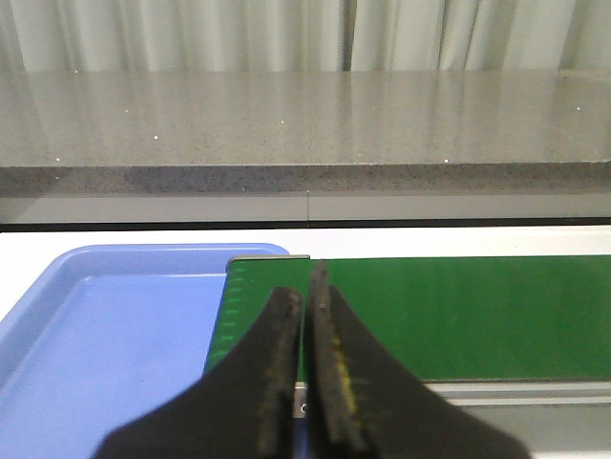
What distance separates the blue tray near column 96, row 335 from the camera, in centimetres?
45.6
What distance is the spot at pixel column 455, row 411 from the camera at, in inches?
2.6
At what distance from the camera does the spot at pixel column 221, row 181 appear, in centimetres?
60.5
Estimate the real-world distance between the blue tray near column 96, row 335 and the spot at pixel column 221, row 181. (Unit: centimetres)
23.6
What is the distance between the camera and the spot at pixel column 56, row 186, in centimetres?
60.8
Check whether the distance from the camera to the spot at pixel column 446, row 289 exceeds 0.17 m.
Yes.
